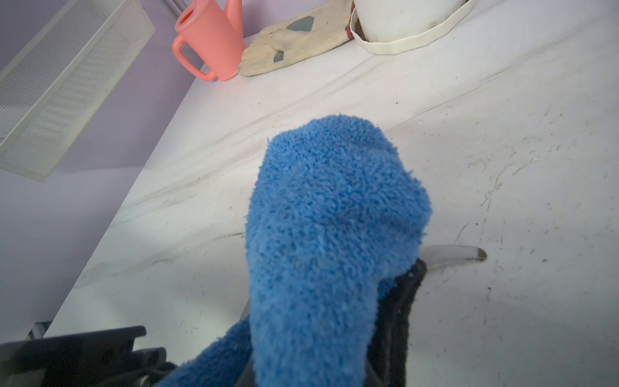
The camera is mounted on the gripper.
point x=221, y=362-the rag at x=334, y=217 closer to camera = The rag at x=334, y=217
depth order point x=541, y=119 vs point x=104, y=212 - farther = Point x=104, y=212
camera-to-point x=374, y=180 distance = 2.8 inches
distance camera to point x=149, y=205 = 16.6 inches
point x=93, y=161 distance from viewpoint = 18.5 inches
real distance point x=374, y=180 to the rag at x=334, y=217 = 0.7 inches
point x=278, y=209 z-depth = 2.6 inches
